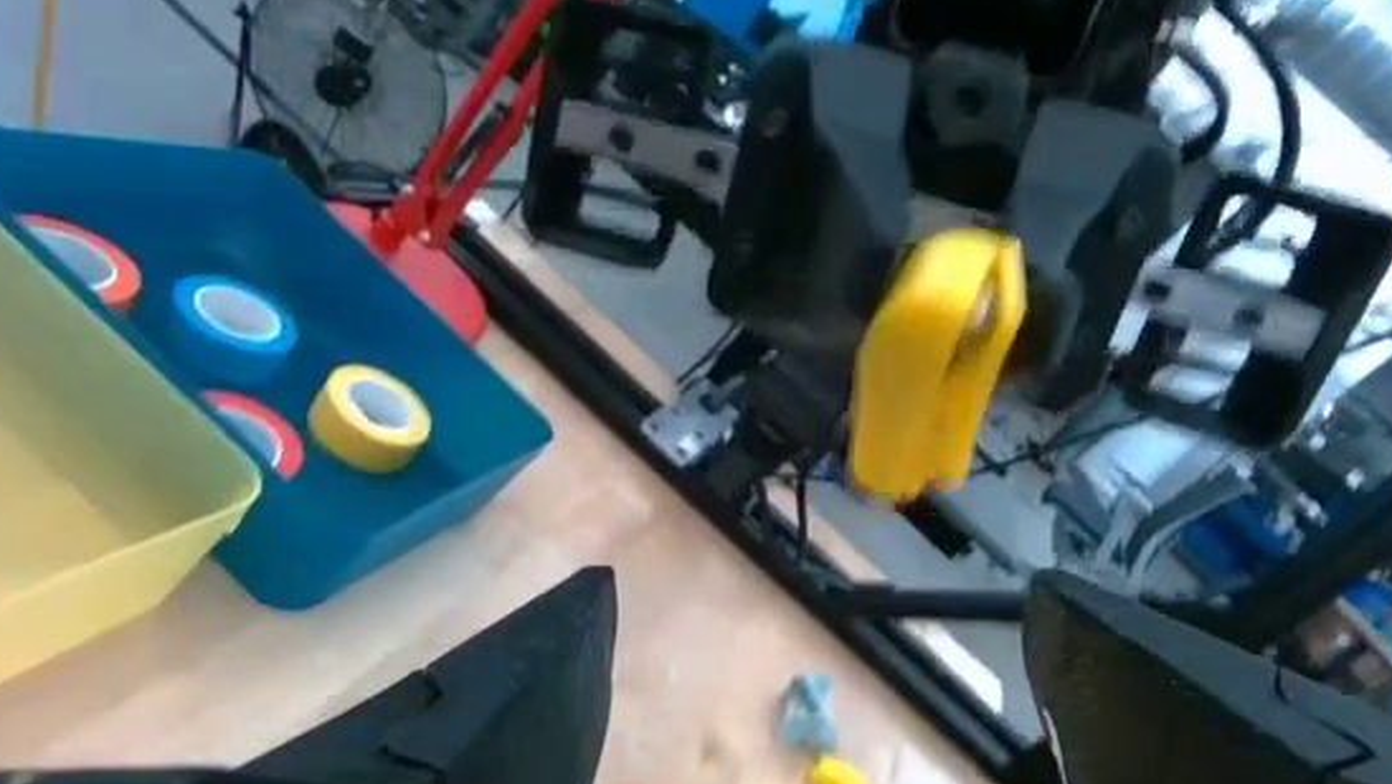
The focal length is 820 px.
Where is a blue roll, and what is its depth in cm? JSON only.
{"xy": [234, 313], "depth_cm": 43.9}
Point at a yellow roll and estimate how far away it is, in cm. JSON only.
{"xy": [371, 419], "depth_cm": 45.2}
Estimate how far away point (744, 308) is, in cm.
17.7
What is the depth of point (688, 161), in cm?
18.5
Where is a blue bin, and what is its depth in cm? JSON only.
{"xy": [470, 455], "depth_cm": 50.7}
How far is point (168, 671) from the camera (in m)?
0.31
